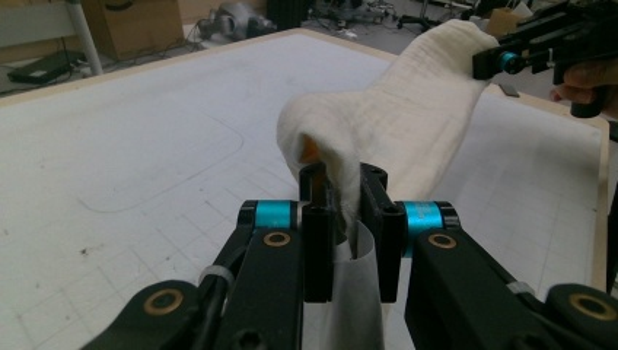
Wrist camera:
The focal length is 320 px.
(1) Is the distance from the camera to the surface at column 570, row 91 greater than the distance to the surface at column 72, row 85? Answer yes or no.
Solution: No
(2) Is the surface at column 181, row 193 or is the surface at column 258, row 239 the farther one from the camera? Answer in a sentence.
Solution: The farther one is the surface at column 181, row 193.
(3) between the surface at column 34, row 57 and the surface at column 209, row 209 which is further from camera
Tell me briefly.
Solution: the surface at column 34, row 57
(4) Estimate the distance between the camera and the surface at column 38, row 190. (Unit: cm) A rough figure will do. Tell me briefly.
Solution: Somewhere near 24 centimeters.
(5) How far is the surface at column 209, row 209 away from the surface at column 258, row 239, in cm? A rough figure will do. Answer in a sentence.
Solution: They're about 18 centimeters apart.
